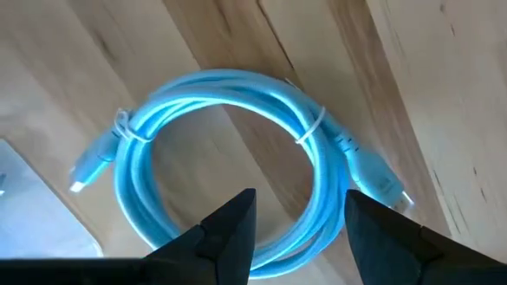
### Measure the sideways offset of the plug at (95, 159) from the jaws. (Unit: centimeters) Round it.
Left 11 cm.

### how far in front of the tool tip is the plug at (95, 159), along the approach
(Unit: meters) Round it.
0.04 m.

